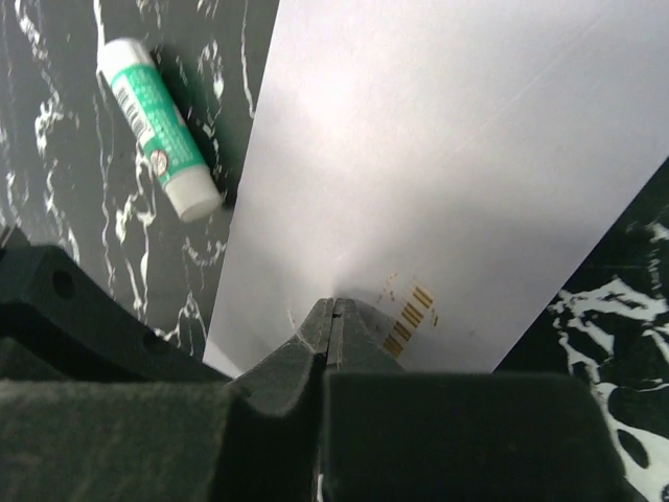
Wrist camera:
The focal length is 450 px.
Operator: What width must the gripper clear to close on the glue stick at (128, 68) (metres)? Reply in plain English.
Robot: Something like 0.019 metres.
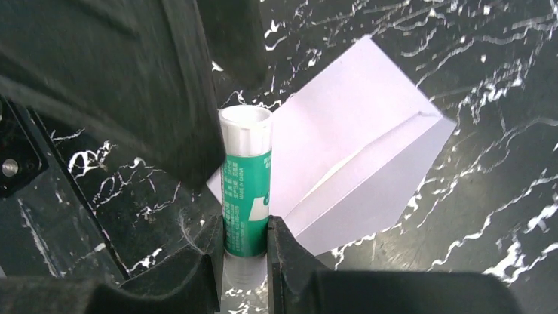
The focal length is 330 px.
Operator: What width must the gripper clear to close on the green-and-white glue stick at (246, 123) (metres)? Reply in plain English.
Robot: Something like 0.018 metres.
